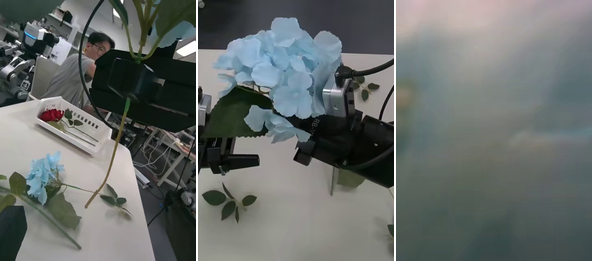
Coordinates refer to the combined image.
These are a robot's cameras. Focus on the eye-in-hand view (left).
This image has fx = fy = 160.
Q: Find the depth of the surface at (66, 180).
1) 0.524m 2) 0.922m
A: 1
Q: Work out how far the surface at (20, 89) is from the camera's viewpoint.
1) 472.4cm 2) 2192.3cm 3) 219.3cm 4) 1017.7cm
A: 3
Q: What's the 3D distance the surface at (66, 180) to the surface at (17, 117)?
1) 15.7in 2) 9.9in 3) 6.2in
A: 1
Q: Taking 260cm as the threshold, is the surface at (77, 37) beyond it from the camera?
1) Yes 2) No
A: 1
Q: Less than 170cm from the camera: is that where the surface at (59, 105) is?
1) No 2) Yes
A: 2
